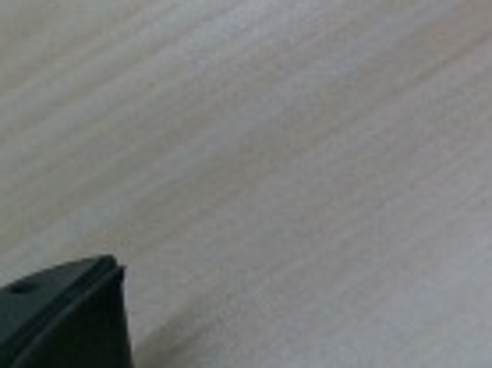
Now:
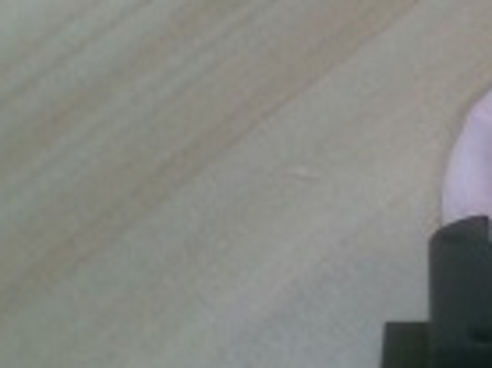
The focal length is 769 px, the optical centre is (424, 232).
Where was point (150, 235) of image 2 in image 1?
out of view
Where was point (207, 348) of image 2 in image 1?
out of view
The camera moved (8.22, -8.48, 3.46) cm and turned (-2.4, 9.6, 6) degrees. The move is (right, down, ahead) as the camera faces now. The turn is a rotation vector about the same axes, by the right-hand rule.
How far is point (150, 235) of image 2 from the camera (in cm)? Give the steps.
Match in image 1: out of view, so can't triangulate
Estimated depth ≈ 11.5 cm
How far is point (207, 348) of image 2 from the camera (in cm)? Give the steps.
Match in image 1: out of view, so can't triangulate
Estimated depth ≈ 10.9 cm
